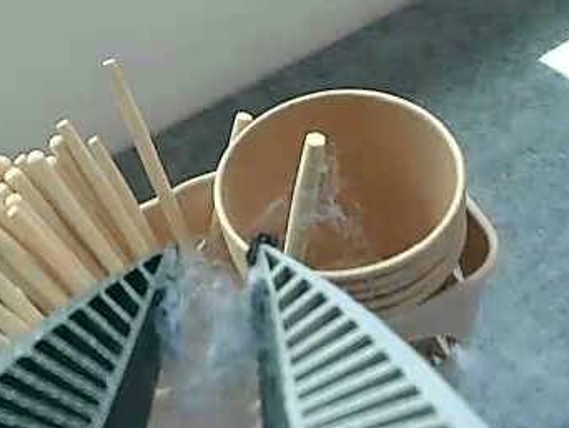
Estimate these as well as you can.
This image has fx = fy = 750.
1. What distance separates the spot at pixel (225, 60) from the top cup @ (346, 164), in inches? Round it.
approximately 11 inches
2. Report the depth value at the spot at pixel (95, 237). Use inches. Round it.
approximately 10 inches
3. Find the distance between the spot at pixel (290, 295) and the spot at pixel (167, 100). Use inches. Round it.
approximately 16 inches
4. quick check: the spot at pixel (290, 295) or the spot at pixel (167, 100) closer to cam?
the spot at pixel (290, 295)
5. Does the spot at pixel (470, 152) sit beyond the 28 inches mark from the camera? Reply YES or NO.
NO
